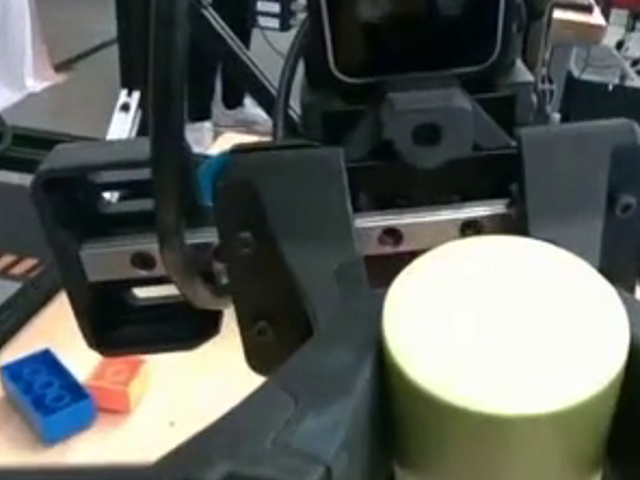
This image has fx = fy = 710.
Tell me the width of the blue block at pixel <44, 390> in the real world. 3.7 centimetres or so.
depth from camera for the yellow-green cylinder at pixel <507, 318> 8.3 centimetres or so.
